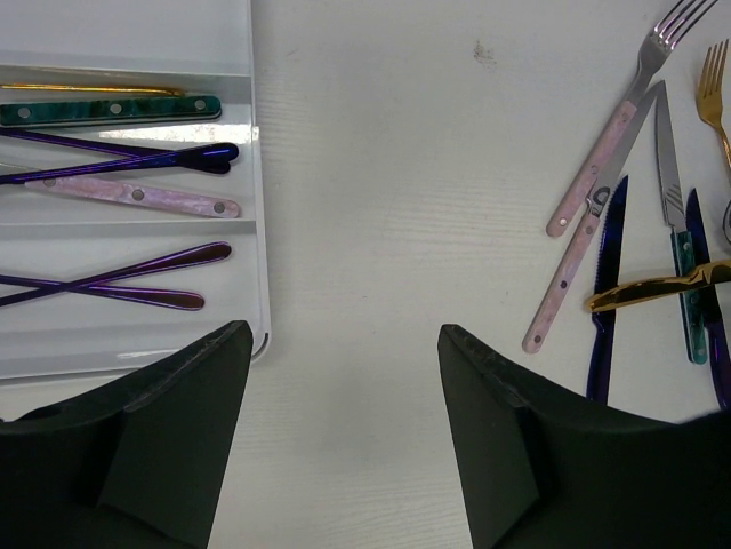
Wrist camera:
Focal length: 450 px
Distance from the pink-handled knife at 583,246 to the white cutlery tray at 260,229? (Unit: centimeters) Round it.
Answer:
Best guess: 24 centimeters.
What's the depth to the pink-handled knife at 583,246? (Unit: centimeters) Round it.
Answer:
Its depth is about 34 centimeters.
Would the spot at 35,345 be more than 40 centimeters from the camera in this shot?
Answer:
no
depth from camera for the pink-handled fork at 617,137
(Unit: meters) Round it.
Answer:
The camera is 0.33 meters from the pink-handled fork at 617,137.
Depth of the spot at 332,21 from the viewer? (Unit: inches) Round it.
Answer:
Depth: 11 inches.
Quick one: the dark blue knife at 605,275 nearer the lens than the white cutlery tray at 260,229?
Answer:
no
